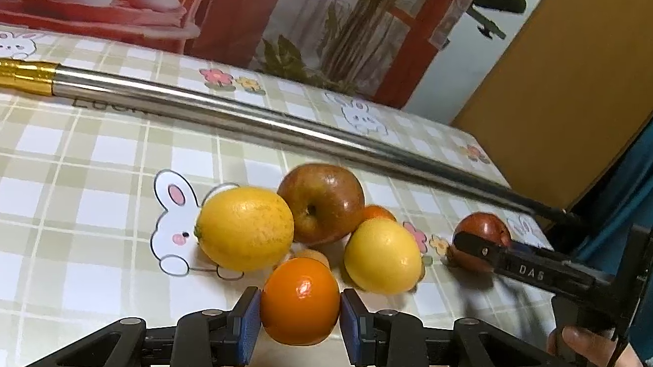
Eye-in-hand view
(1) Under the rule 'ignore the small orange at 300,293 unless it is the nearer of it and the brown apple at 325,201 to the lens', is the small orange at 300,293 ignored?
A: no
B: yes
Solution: A
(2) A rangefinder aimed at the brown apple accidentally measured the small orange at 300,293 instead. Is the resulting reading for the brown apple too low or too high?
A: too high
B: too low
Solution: B
